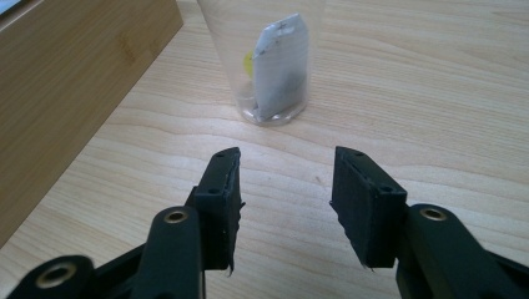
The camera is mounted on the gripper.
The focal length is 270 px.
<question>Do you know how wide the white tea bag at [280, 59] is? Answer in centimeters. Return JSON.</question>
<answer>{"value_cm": 2.9}</answer>
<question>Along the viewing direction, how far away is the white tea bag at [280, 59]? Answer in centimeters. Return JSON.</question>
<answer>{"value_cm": 13.6}</answer>
